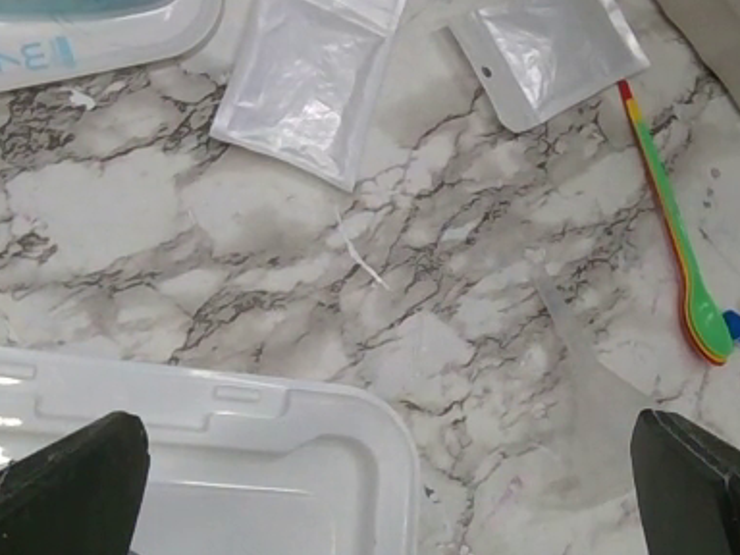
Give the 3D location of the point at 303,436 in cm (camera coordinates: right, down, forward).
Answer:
(-2.3, 5.7, 29.7)

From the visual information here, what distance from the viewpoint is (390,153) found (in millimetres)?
354

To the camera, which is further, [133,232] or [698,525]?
[133,232]

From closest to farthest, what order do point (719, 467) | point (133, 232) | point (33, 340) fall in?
point (719, 467)
point (33, 340)
point (133, 232)

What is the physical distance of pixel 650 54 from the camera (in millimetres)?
418

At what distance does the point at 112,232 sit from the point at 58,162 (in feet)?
0.10

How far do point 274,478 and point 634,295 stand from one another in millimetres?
189

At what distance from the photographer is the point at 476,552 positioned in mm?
323

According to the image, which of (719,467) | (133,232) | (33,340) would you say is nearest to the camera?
(719,467)

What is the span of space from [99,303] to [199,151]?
0.07 meters

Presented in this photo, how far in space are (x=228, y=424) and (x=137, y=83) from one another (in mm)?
134

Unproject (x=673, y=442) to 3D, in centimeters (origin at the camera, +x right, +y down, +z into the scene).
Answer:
(4.7, 2.5, 12.4)

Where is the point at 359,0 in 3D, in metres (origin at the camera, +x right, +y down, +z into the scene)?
(-0.004, -0.116, 0.359)

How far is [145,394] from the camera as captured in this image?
0.936 ft

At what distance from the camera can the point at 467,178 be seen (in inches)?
14.32

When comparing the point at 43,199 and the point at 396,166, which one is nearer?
the point at 43,199

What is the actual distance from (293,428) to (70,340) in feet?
0.27

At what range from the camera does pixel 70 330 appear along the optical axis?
0.967 feet

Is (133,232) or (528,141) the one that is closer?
(133,232)

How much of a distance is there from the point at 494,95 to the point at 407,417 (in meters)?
0.15

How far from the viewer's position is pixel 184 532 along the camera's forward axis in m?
0.28

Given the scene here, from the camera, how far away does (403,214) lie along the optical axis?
0.35m

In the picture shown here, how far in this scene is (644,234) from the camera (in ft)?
1.28
